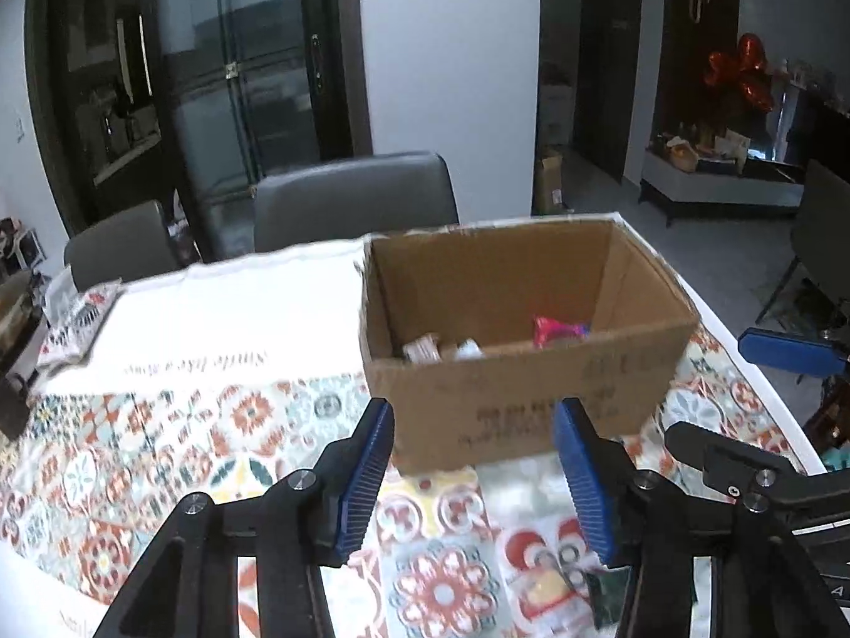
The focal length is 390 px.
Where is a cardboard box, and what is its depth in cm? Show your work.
Pixel: (459, 282)
Endpoints: (517, 224), (543, 451)
Span in the image = √((543 − 517)² + (451 − 224)²) = 228 px
Physical span ≈ 20.1 cm
Depth = focal length × physical span ÷ span in the image = 390 × 20.1 ÷ 228 = 34.4 cm
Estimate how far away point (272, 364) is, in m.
0.415
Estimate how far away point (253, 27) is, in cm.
92.2
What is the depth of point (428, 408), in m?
0.245
